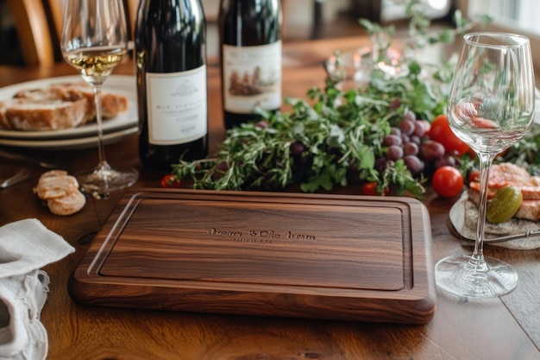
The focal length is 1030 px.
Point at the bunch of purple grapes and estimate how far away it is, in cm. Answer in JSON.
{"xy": [414, 147], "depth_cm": 114.6}
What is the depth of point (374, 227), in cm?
96.8
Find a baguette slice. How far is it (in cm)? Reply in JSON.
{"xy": [77, 95], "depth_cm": 126.8}
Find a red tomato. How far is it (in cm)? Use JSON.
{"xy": [447, 136], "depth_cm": 117.8}
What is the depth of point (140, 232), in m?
0.97
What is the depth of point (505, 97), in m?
0.91
